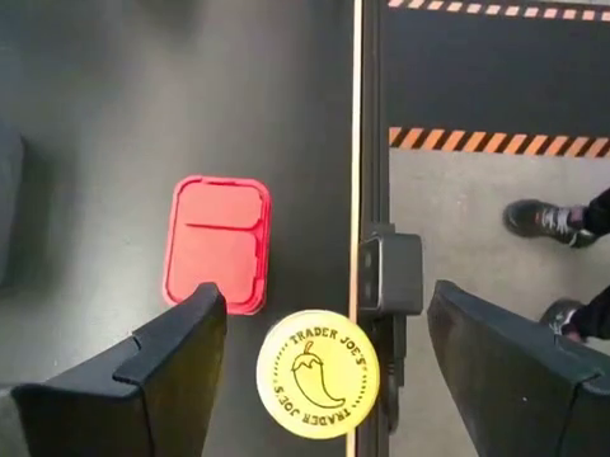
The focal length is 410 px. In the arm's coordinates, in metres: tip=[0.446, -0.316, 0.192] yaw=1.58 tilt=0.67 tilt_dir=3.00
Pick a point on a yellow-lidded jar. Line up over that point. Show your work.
Yellow-lidded jar: pixel (318, 373)
Spot straight below the gripper: (298, 324)
Gap right in the image ~ 0.008 m
Gap up in the image ~ -0.018 m
Image right, in the arm's axes = (cos(yaw), sin(yaw)) = (cos(1.58), sin(1.58)) = (-0.009, 1.000)
Image up, in the arm's axes = (-sin(yaw), cos(yaw)) = (-1.000, -0.009)
Move = gap right * image right + gap up * image up = 0.008 * (-0.009, 1.000) + (-0.018) * (-1.000, -0.009) = (0.018, 0.008) m
Target = tip + move = (0.446, -0.316) + (0.018, 0.008) = (0.464, -0.308) m
Length of the move = sqrt(0.018**2 + 0.008**2) = 0.01970 m
Lined up before the move (within 0.02 m)? 0.01970 < 0.02, so yes
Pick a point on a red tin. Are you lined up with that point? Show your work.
Red tin: pixel (217, 241)
Spot straight below the gripper: (298, 324)
Gap right in the image ~ -0.035 m
Gap up in the image ~ 0.040 m
Image right, in the arm's axes = (cos(yaw), sin(yaw)) = (cos(1.58), sin(1.58)) = (-0.009, 1.000)
Image up, in the arm's axes = (-sin(yaw), cos(yaw)) = (-1.000, -0.009)
Move = gap right * image right + gap up * image up = -0.035 * (-0.009, 1.000) + 0.040 * (-1.000, -0.009) = (-0.040, -0.035) m
Target = tip + move = (0.446, -0.316) + (-0.040, -0.035) = (0.406, -0.351) m
Length of the move = sqrt((-0.040)**2 + (-0.035)**2) = 0.053 m
Lined up (within 0.02 m)? 0.053 >= 0.02, so no
